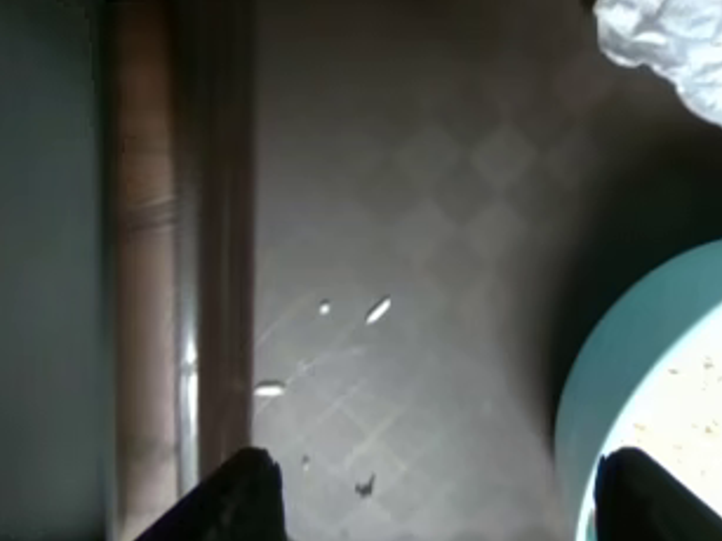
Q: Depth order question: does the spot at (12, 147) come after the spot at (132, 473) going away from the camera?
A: nope
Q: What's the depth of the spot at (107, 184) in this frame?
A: about 164 mm
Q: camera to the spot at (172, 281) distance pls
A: about 172 mm
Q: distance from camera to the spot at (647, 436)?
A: about 186 mm
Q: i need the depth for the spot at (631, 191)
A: about 178 mm
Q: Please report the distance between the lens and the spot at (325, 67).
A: about 162 mm
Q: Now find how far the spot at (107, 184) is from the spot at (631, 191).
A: about 118 mm
